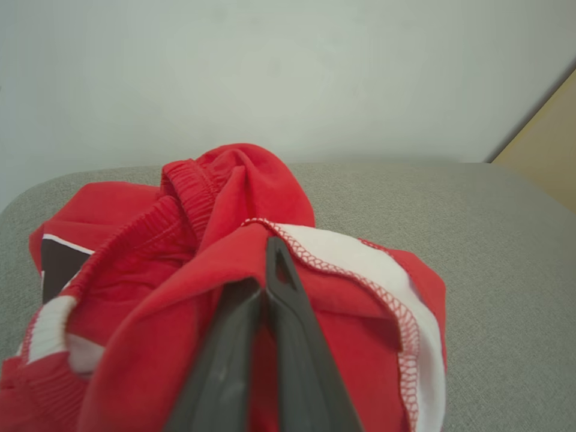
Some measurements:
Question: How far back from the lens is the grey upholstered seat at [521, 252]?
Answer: It's roughly 35.0 centimeters from the lens.

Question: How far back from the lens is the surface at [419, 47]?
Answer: It's roughly 46.5 centimeters from the lens.

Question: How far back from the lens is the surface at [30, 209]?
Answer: It's roughly 21.9 centimeters from the lens.

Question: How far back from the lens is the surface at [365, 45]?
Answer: It's roughly 43.2 centimeters from the lens.

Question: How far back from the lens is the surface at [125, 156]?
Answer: It's roughly 40.6 centimeters from the lens.

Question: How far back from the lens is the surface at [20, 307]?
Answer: It's roughly 16.7 centimeters from the lens.

